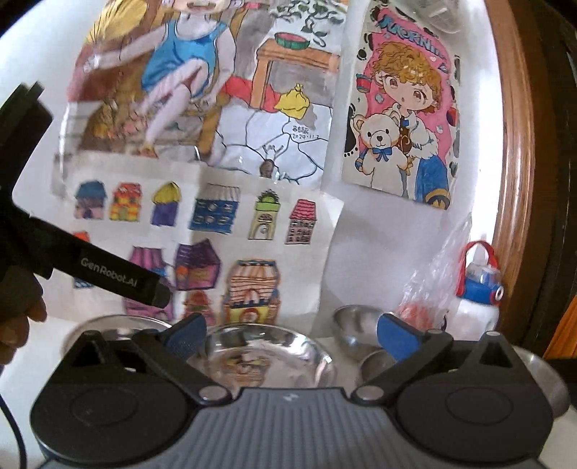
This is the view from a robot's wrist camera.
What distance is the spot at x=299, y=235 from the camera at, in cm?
Looks like 37.2 cm.
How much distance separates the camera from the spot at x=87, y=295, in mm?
Roughly 289 mm.
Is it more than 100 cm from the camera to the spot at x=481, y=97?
No
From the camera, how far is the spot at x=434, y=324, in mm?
About 380 mm.
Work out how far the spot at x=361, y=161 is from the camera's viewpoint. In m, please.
Close to 0.371 m.
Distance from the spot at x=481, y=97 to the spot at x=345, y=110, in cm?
Best guess: 39.6 cm.
